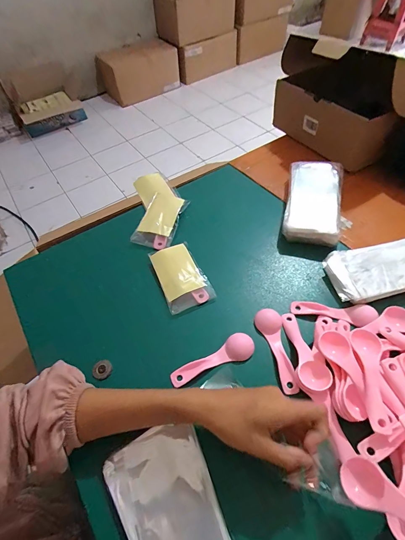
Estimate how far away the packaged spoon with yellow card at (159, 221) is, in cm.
52.3
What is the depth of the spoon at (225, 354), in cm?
36.9
